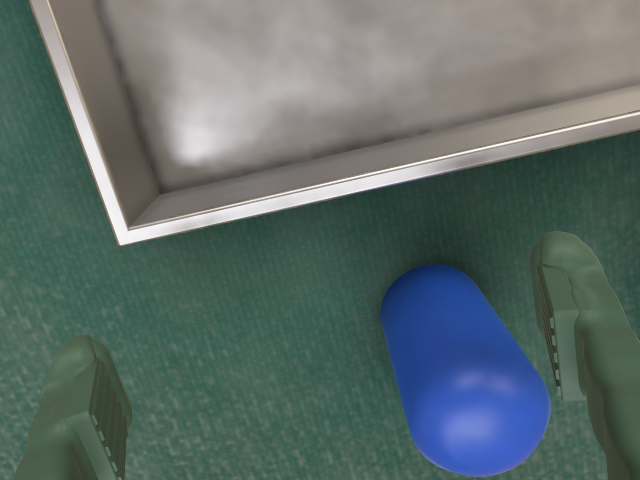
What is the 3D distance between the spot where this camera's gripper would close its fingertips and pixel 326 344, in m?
0.13

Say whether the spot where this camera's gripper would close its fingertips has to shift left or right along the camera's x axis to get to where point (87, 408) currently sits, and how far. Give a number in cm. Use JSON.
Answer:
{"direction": "left", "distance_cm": 5.7}

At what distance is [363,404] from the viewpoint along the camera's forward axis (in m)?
0.32

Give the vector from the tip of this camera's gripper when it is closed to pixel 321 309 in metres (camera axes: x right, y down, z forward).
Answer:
(0.000, 0.009, 0.124)

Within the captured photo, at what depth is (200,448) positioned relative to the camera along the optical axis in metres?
0.33

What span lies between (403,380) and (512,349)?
0.145 feet

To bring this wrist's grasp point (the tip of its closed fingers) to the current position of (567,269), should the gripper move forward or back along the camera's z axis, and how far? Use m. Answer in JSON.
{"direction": "back", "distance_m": 0.026}

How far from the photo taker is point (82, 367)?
15.7 centimetres

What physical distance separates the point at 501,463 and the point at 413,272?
0.341 ft

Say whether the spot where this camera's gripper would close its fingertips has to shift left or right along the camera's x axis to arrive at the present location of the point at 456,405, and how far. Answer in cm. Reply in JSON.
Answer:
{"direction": "right", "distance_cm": 4.8}

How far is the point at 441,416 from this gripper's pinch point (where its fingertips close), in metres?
0.06

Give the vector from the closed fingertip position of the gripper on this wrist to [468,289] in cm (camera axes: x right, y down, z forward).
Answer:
(6.8, -0.5, 9.3)

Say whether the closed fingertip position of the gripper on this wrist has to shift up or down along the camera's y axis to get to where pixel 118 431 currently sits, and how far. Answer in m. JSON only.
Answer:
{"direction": "down", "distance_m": 0.025}

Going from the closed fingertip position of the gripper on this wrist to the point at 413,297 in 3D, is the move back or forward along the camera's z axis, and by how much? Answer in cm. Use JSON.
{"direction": "forward", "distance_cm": 9.2}

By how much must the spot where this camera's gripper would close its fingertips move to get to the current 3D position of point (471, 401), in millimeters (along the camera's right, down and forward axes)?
(52, 29, 28)

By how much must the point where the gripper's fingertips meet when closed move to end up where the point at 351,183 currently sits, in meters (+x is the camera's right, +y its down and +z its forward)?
(0.011, -0.049, 0.046)

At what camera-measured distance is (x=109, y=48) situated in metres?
0.25

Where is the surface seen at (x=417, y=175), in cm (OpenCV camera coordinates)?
(3.7, -2.5, 22.0)

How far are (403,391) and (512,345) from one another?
0.151 ft

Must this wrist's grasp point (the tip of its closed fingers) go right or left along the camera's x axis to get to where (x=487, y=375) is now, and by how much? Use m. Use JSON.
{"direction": "right", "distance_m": 0.058}
